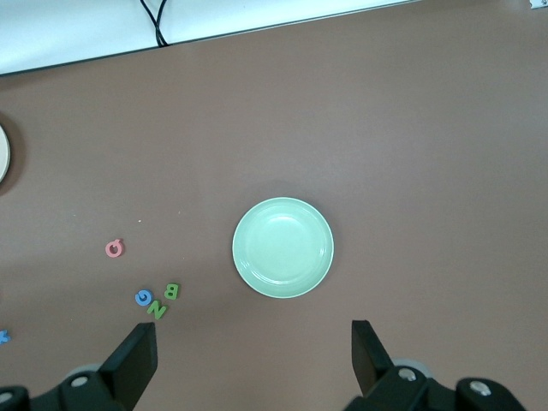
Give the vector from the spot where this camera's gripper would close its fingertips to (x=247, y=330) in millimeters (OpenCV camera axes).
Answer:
(-47, 191, 509)

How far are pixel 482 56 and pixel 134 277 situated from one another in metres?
0.84

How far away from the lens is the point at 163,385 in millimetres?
672

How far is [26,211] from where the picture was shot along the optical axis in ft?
2.20

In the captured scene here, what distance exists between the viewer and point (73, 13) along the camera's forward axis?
607 mm

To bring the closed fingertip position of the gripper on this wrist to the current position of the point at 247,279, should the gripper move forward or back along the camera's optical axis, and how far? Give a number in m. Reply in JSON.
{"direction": "forward", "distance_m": 0.488}

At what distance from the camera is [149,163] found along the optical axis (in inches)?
26.45

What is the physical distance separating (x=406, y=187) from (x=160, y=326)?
0.57 metres

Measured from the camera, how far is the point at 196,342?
2.208 feet

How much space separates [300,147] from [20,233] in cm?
59.7

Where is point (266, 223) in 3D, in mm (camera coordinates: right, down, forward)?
(-19, 35, 670)

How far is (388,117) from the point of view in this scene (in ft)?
2.20

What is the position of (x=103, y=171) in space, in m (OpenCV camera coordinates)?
(-0.353, -0.072, 0.672)

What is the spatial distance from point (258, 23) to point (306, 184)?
0.34 meters

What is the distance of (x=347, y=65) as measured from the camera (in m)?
0.67

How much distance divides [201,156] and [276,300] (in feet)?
1.08

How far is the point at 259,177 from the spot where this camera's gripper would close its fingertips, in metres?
0.52

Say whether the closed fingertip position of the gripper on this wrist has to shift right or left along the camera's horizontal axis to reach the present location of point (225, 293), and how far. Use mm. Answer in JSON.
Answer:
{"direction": "left", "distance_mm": 92}

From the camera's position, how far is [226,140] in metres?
0.67

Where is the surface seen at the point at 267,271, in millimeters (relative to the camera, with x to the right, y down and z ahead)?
(-17, 131, 667)

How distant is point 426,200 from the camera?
2.205ft

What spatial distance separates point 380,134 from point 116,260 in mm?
598
